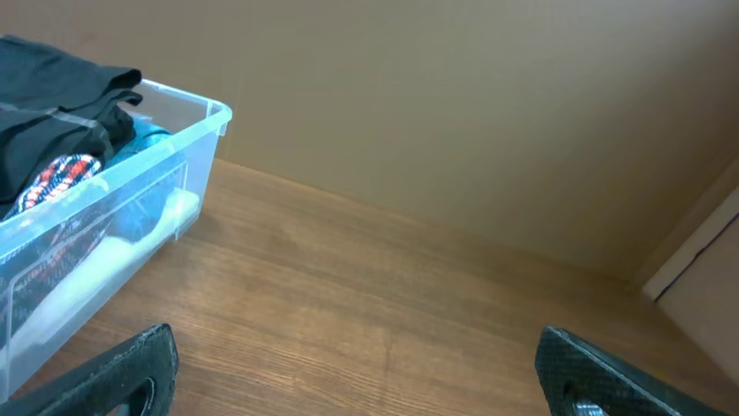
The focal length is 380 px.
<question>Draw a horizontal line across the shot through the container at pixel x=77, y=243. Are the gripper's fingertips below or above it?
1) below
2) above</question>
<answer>1</answer>
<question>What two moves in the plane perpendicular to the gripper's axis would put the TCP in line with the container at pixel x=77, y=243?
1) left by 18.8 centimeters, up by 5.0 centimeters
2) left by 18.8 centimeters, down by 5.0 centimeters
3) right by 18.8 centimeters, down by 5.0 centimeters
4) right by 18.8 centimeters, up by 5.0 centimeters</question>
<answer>2</answer>
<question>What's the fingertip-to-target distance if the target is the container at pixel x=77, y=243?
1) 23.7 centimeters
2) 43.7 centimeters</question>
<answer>1</answer>
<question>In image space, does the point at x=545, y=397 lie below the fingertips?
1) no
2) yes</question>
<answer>2</answer>
